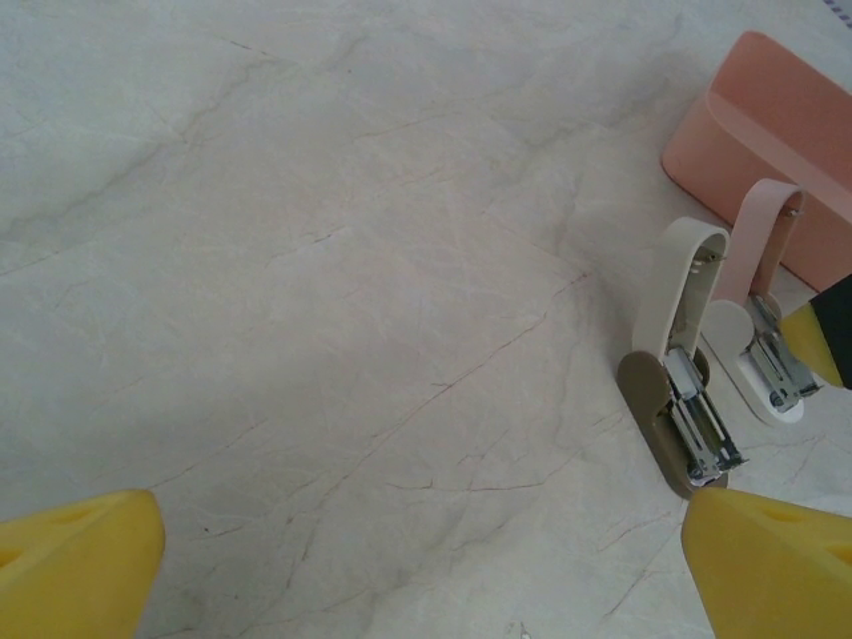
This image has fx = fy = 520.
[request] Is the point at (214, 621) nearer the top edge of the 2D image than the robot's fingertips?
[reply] no
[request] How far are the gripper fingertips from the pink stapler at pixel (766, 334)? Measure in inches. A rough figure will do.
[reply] 9in
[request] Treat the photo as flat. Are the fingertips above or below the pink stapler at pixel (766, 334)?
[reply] below
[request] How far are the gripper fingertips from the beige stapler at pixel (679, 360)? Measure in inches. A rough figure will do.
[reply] 7in
